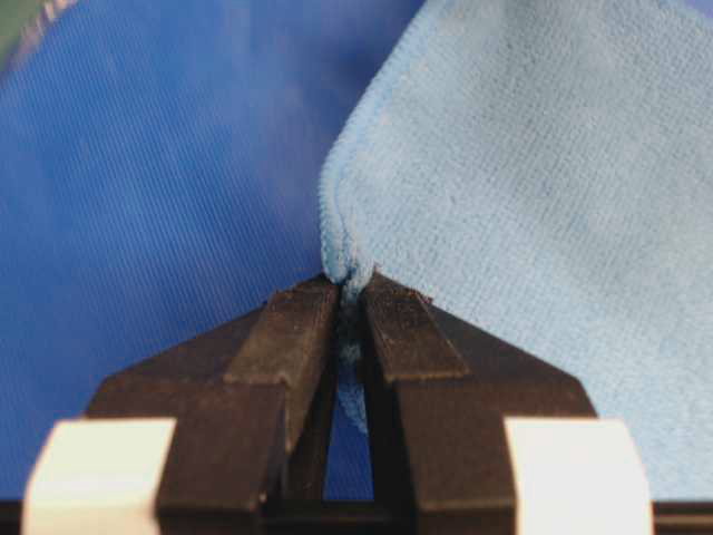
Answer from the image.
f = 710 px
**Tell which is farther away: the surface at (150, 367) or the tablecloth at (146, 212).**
tablecloth at (146, 212)

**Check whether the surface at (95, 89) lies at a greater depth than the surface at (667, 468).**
yes

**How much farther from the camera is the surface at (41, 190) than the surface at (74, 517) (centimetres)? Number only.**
11.8

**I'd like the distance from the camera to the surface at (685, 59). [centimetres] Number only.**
20.1

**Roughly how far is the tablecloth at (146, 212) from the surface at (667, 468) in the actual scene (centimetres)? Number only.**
15.2

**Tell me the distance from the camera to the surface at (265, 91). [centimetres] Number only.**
21.0

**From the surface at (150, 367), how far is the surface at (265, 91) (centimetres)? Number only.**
12.5

